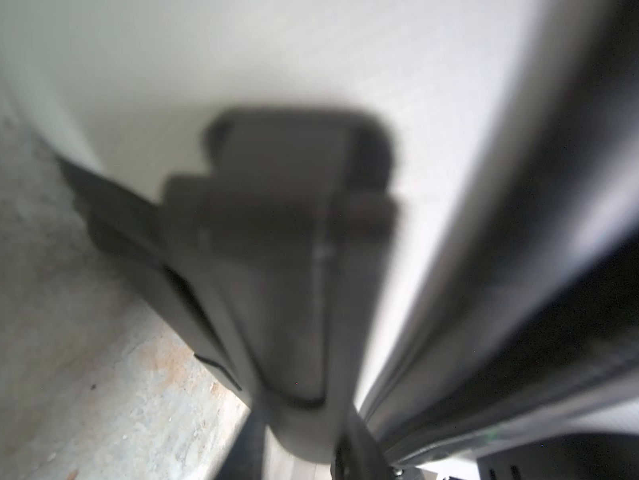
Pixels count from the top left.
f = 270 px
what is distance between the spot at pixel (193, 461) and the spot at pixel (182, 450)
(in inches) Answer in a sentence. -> Going straight from the spot at pixel (193, 461) to the spot at pixel (182, 450) covers 0.7 in.
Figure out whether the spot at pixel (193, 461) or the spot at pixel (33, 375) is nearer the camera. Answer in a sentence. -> When the spot at pixel (33, 375) and the spot at pixel (193, 461) are compared by distance to the camera, the closer is the spot at pixel (33, 375).
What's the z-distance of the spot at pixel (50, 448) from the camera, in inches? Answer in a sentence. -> The z-distance from the camera to the spot at pixel (50, 448) is 2.5 in.
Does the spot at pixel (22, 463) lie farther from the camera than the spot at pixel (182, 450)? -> no
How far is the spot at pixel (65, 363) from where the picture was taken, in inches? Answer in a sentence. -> The spot at pixel (65, 363) sits 2.6 in from the camera.
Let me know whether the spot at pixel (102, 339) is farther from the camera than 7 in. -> no
